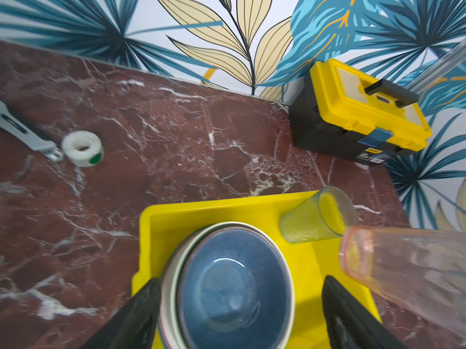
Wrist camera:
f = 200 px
**Question:** quick check: the white tape roll at column 81, row 144 left or right of the tool tip
**Answer:** Left.

**Question:** How far is the blue bowl at column 234, row 286 laterally from where the fingertips are?
**Answer:** Left by 0.8 cm.

**Question:** Along the gripper's pointing direction, would the blue bowl at column 234, row 286 lie beyond a 20 cm advance?
**Answer:** No.

